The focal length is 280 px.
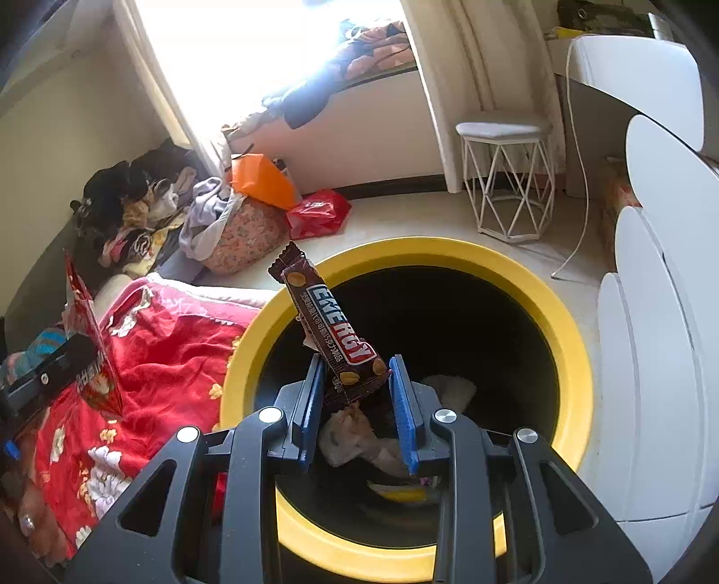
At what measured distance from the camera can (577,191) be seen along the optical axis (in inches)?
35.23

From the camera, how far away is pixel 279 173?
1424 mm

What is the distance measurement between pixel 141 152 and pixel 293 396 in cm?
293.8

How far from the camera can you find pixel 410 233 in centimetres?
119.0

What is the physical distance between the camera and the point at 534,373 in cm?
18.6

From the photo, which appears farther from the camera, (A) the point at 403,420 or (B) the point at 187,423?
(B) the point at 187,423

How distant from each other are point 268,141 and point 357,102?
2.143ft

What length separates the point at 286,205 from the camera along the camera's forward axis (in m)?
1.515

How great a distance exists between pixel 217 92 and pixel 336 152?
1124 millimetres

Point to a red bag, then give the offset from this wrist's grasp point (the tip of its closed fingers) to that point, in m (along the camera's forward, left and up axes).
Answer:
(317, 214), offset (1.293, 0.218, 0.469)

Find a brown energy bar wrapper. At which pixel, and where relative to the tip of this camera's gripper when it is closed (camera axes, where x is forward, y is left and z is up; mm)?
[330,324], offset (-12, 13, 24)

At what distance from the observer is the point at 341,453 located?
25.2cm

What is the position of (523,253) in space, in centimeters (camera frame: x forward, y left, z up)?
(87.1, -60.5, 15.3)

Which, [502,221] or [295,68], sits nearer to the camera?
[502,221]

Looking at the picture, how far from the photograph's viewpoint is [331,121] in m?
1.234

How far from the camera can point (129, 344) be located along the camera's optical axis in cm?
38.8

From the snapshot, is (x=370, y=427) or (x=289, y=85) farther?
(x=289, y=85)

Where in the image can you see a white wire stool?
[508,180]

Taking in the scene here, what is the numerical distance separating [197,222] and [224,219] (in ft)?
0.630

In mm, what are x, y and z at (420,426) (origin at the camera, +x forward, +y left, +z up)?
(76, -19, -40)
